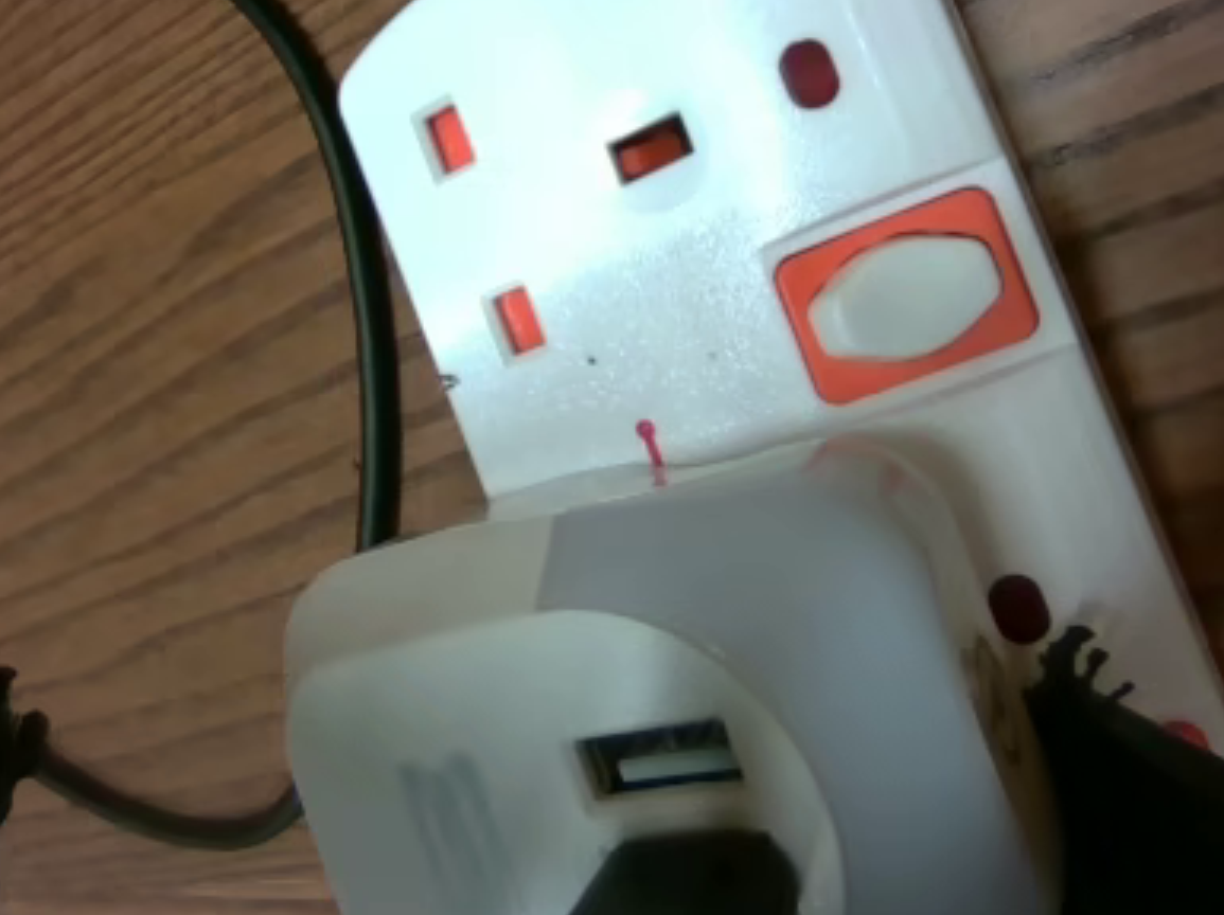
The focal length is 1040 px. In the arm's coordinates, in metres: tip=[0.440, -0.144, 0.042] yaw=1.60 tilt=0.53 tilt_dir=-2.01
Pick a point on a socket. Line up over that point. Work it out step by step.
Socket: at (713, 4)
Where the gripper would land: (510, 729)
Offset right in the picture ≈ 0.009 m
Offset up in the picture ≈ 0.066 m
Picture right, in the arm's axes = (cos(yaw), sin(yaw)) = (cos(1.60), sin(1.60)) = (-0.029, 1.000)
Picture up, in the arm's axes = (-sin(yaw), cos(yaw)) = (-1.000, -0.029)
Move = offset right × picture right + offset up × picture up = 0.009 × (-0.029, 1.000) + 0.066 × (-1.000, -0.029) = (-0.066, 0.007) m
Target = tip + move = (0.440, -0.144) + (-0.066, 0.007) = (0.374, -0.137) m
Distance to move = √((-0.066)² + 0.007²) = 0.066 m
Lined up to begin with (within 0.02 m)? 0.066 ≥ 0.02, so no
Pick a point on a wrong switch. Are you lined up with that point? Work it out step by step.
Wrong switch: at (898, 306)
Where the gripper would land: (510, 729)
Offset right in the picture ≈ 0.028 m
Offset up in the picture ≈ 0.037 m
Picture right, in the arm's axes = (cos(yaw), sin(yaw)) = (cos(1.60), sin(1.60)) = (-0.029, 1.000)
Picture up, in the arm's axes = (-sin(yaw), cos(yaw)) = (-1.000, -0.029)
Move = offset right × picture right + offset up × picture up = 0.028 × (-0.029, 1.000) + 0.037 × (-1.000, -0.029) = (-0.038, 0.027) m
Target = tip + move = (0.440, -0.144) + (-0.038, 0.027) = (0.402, -0.117) m
Distance to move = √((-0.038)² + 0.027²) = 0.047 m
Lined up (within 0.02 m)? 0.047 ≥ 0.02, so no
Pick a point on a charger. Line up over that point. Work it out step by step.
Charger: at (732, 605)
Where the gripper would land: (510, 729)
Offset right in the picture ≈ 0.022 m
Offset up in the picture ≈ 0.019 m
Picture right, in the arm's axes = (cos(yaw), sin(yaw)) = (cos(1.60), sin(1.60)) = (-0.029, 1.000)
Picture up, in the arm's axes = (-sin(yaw), cos(yaw)) = (-1.000, -0.029)
Move = offset right × picture right + offset up × picture up = 0.022 × (-0.029, 1.000) + 0.019 × (-1.000, -0.029) = (-0.020, 0.021) m
Target = tip + move = (0.440, -0.144) + (-0.020, 0.021) = (0.420, -0.123) m
Distance to move = √((-0.020)² + 0.021²) = 0.029 m
Lined up to begin with (within 0.02 m)? 0.029 ≥ 0.02, so no
